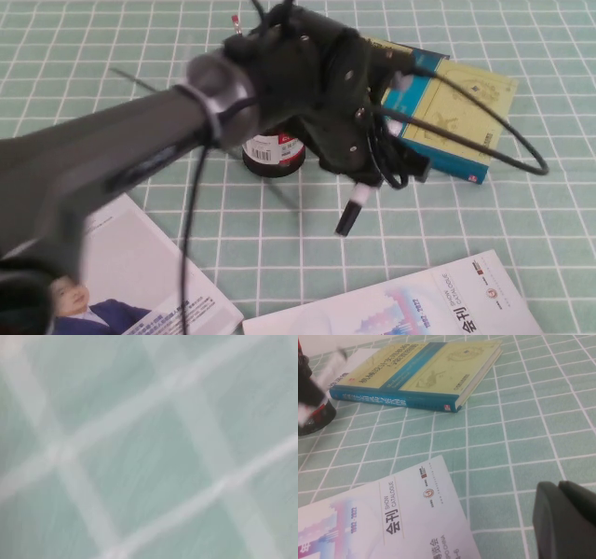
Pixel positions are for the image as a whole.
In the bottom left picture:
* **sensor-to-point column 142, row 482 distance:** 21.5 centimeters
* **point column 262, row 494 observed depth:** 22.4 centimeters
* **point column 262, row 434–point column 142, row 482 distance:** 5.1 centimeters
